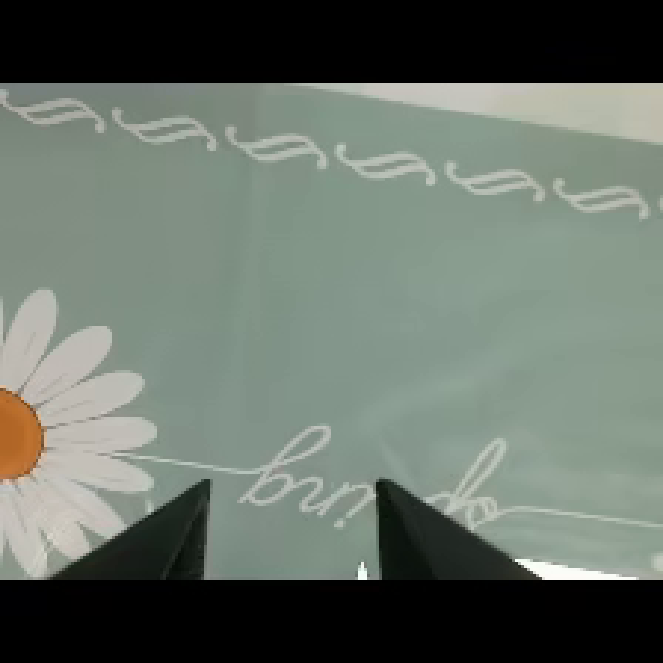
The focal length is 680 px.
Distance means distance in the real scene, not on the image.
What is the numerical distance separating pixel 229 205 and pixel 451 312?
8.7 centimetres

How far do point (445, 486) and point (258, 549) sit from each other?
0.079 metres

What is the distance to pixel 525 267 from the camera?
239mm

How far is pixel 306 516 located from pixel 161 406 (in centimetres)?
7.3

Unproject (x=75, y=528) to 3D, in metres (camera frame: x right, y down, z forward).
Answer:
(-0.085, 0.064, 0.273)

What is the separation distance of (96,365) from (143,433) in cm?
3.2

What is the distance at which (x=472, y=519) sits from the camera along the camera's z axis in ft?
0.891

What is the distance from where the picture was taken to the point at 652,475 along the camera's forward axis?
265 mm

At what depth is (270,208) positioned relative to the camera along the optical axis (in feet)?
0.758

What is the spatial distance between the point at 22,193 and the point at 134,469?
0.108 meters

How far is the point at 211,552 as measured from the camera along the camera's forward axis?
0.278m

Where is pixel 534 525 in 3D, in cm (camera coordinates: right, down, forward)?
(9.9, 6.3, 27.3)

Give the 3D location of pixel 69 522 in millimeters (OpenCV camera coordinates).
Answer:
(-87, 62, 272)

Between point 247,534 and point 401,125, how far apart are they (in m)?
0.164

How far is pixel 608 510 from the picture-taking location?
0.270 metres

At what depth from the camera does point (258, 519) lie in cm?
27.1

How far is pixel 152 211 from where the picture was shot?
0.758 ft

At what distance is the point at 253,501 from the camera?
269mm
